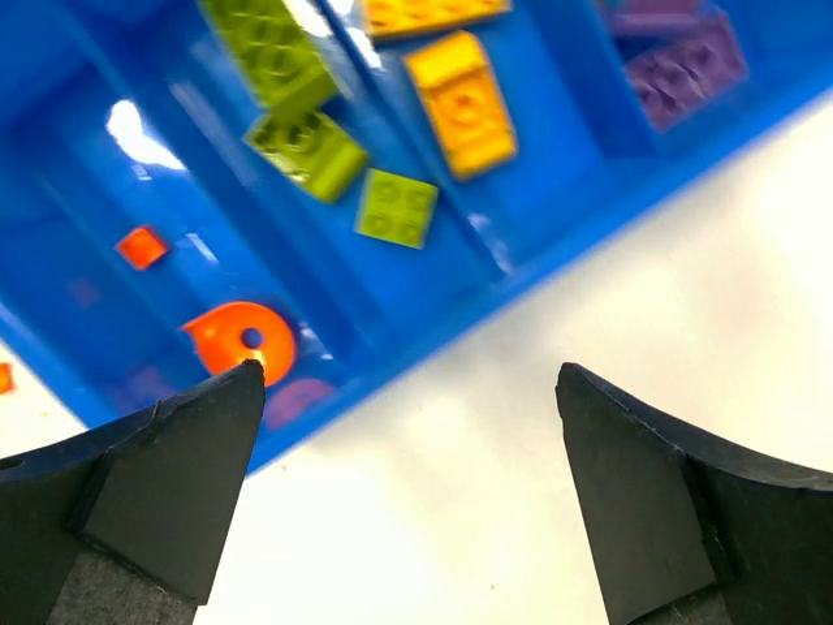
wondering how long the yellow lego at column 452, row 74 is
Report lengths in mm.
~61 mm
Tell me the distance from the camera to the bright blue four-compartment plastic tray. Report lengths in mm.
~278 mm
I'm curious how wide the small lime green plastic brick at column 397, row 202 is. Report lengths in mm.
~34 mm
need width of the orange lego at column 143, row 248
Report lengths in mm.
~20 mm
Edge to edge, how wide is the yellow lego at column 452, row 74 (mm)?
~34 mm
